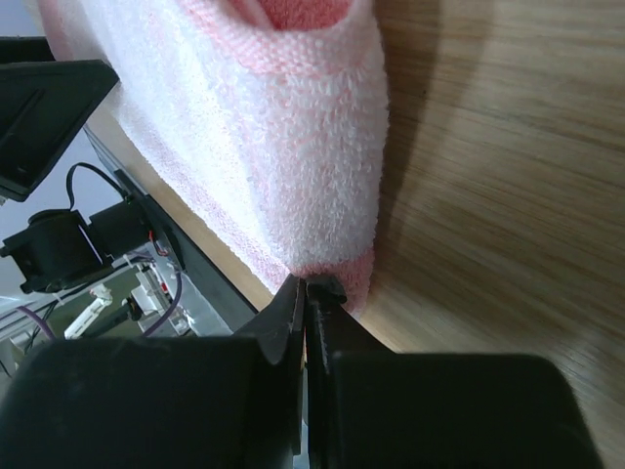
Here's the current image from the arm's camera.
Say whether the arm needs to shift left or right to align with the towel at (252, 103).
left
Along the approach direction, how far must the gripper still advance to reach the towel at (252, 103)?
Still 1.4 centimeters.
